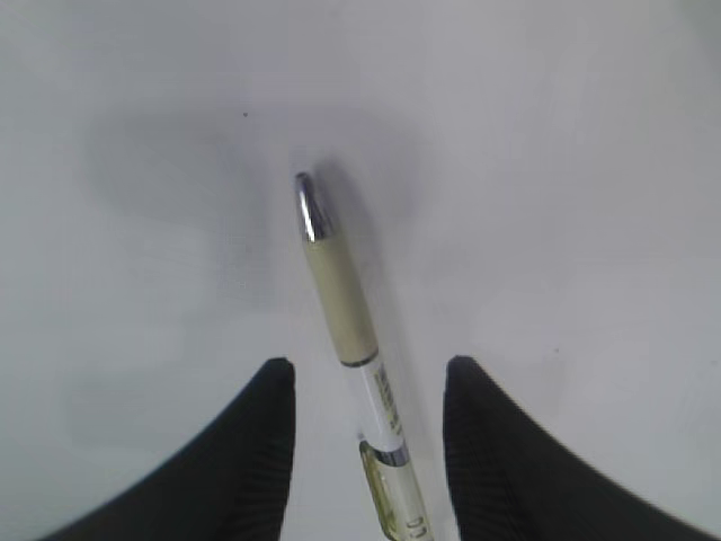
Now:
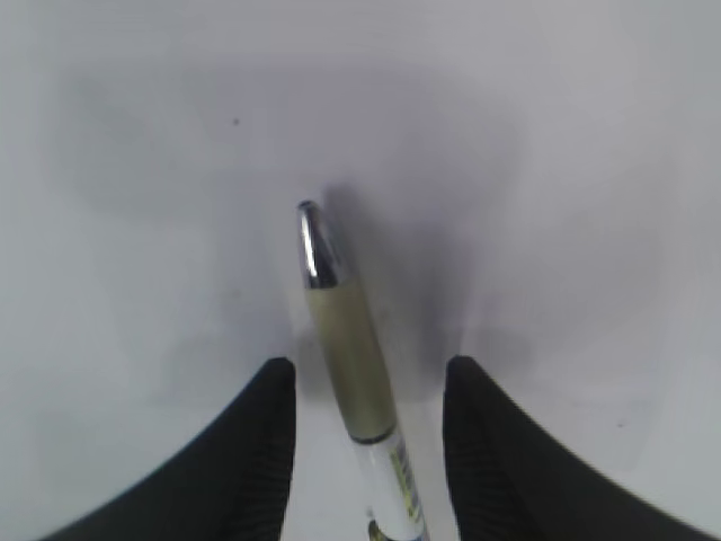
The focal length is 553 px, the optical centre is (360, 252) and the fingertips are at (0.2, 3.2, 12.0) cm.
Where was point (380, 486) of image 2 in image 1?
[366, 403]
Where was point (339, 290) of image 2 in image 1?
[329, 242]
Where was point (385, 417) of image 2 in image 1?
[369, 344]
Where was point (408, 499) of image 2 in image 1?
[390, 415]
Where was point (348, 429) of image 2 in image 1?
[338, 354]
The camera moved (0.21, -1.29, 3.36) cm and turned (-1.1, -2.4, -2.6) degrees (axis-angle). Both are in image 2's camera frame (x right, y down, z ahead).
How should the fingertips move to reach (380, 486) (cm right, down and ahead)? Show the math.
In image 1: (366, 403)
Lens distortion: small
With the camera's turn undone = (366, 403) rotated by (1.1, 2.4, 2.6) degrees = (383, 392)
Shift in y = 392 − 486 = -94 px
Pixels from centre = 392 − 252 = 140 px
Depth = (focal length × move down − pixels from centre × move ahead) ÷ shift = (553 × (-1.29) − 140 × 3.36) ÷ (-94) = (-713.37 − 470.4) ÷ (-94) = -1183.77 ÷ (-94) = 12.6 cm
Right of the camera = (x − centre x) × depth ÷ focal length = (380 − 360) × 12.6 ÷ 553 = 0.5 cm
Down from the camera = (y − centre y) × depth ÷ focal length = (486 − 252) × 12.6 ÷ 553 = 5.3 cm
From the fingertips = (right, down, depth) − fingertips = (0.5, 5.3, 12.6) − (0.2, 3.2, 12.0) = (0.3, 2.1, 0.6) cm
Between the fingers? no
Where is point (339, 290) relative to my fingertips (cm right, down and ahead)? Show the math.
In image 1: (329, 242)
Lens distortion: small
With the camera's turn undone = (329, 242) rotated by (1.1, 2.4, 2.6) degrees = (353, 231)
Shift in y = 231 − 290 = -59 px
Pixels from centre = 231 − 252 = -21 px
Depth = (focal length × move down − pixels from centre × move ahead) ÷ shift = (553 × (-1.29) − (-21) × 3.36) ÷ (-59) = (-713.37 − (-70.56)) ÷ (-59) = -642.81 ÷ (-59) = 10.9 cm
Right of the camera = (x − centre x) × depth ÷ focal length = (339 − 360) × 10.9 ÷ 553 = -0.4 cm
Down from the camera = (y − centre y) × depth ÷ focal length = (290 − 252) × 10.9 ÷ 553 = 0.7 cm
From the fingertips = (right, down, depth) − fingertips = (-0.4, 0.7, 10.9) − (0.2, 3.2, 12.0) = (-0.6, -2.5, -1.1) cm
Between the fingers? no
